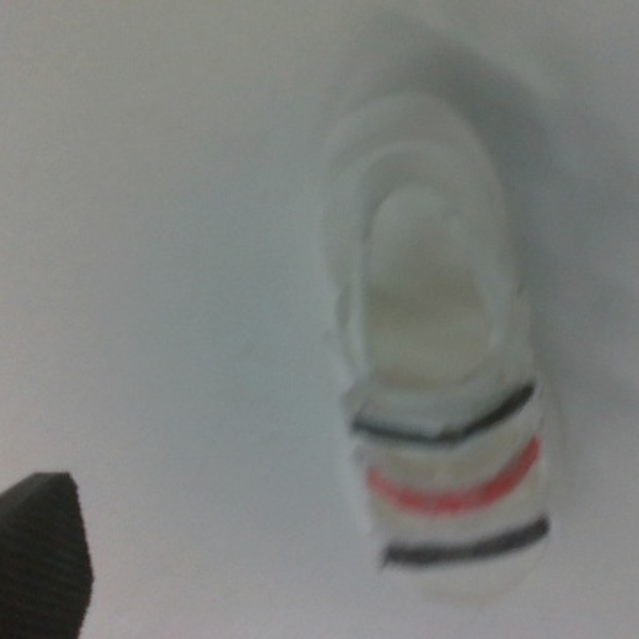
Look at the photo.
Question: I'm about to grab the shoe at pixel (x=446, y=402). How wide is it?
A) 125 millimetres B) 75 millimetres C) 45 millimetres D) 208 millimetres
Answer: C)

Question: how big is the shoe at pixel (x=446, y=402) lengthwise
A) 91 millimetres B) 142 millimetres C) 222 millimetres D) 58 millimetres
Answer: B)

